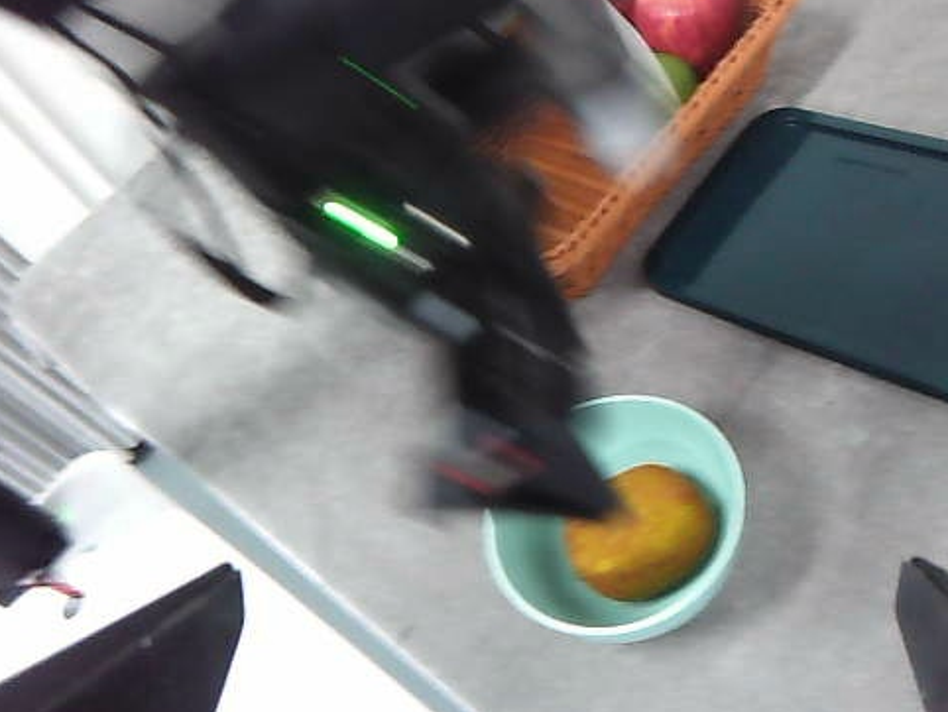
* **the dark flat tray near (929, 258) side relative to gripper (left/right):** right
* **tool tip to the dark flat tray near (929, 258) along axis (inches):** 14.7
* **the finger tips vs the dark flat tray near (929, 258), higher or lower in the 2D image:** lower
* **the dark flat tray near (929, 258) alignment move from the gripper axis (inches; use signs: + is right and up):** [7.7, -1.8]
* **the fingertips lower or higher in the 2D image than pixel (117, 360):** lower
